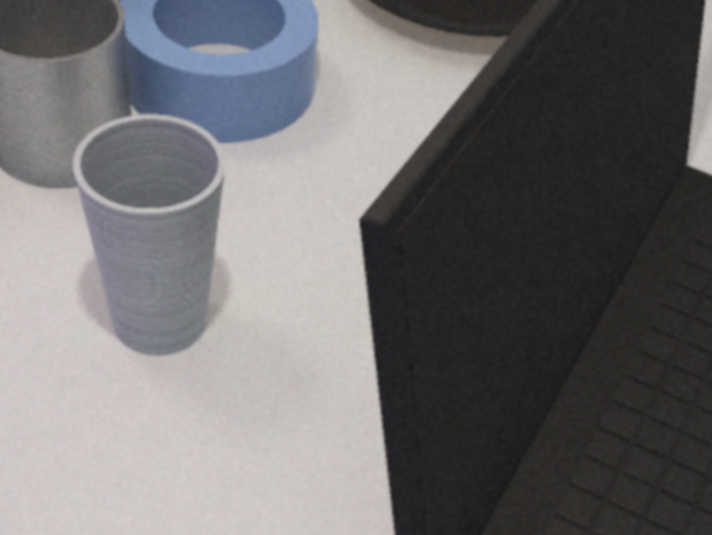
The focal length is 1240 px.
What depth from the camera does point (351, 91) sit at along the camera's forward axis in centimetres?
77.0

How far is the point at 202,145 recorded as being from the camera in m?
0.573

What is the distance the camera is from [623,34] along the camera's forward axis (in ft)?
1.751

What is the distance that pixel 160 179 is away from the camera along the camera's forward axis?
59.6 cm

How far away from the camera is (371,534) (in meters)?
0.549

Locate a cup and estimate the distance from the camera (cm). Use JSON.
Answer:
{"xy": [153, 243], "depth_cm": 54.6}

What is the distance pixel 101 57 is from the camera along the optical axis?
0.645m

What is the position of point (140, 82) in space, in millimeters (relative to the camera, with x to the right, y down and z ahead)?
(-122, -105, 718)

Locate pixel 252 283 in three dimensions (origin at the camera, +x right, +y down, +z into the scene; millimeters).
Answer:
(-54, 9, 651)

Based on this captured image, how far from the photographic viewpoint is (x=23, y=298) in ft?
2.072

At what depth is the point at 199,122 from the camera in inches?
28.21

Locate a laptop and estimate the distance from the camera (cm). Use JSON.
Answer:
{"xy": [704, 423], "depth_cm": 59.1}
